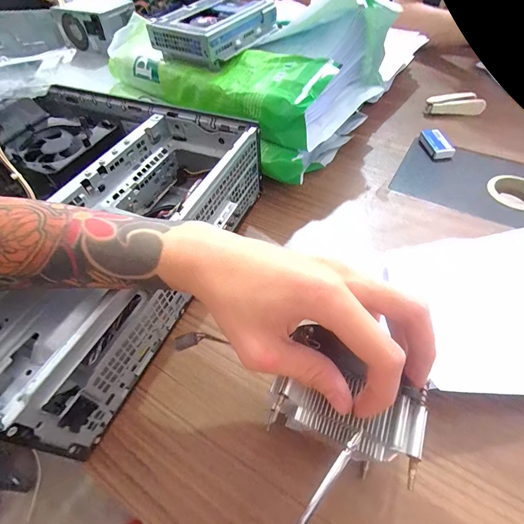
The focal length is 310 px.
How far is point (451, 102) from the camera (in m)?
0.53
